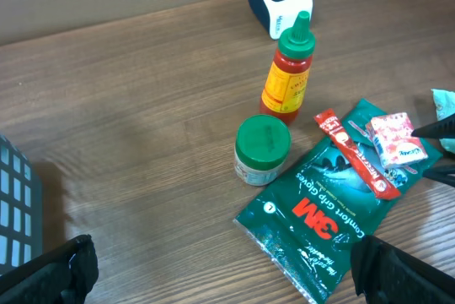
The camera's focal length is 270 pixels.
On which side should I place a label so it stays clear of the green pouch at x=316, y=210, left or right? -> left
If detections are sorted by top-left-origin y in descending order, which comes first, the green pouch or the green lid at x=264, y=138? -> the green pouch
